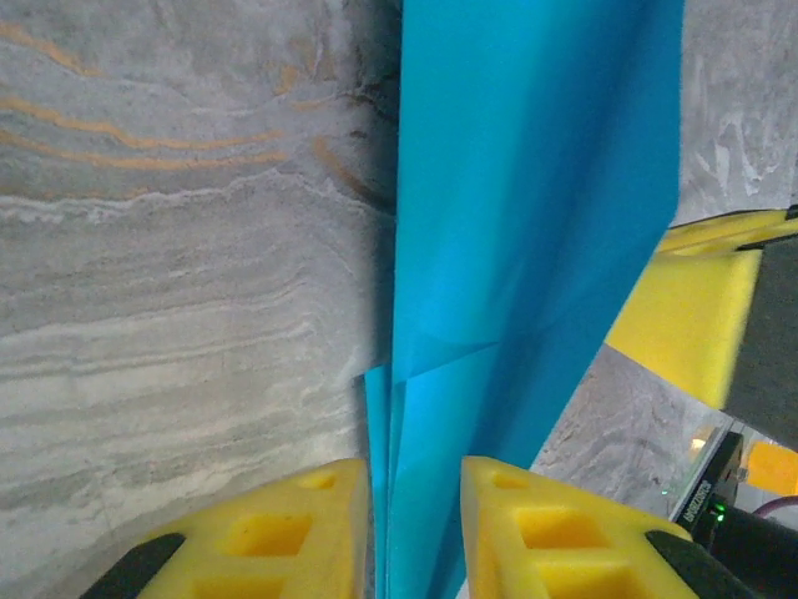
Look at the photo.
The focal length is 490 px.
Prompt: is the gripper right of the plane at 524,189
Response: no

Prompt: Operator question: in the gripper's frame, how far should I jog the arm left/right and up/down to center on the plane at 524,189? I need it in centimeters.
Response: Right by 2.5 cm; up by 4.7 cm.

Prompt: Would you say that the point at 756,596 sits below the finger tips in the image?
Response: Yes.

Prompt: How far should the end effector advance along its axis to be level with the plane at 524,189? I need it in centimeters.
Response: About 4.1 cm.

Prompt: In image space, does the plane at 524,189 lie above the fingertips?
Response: Yes.

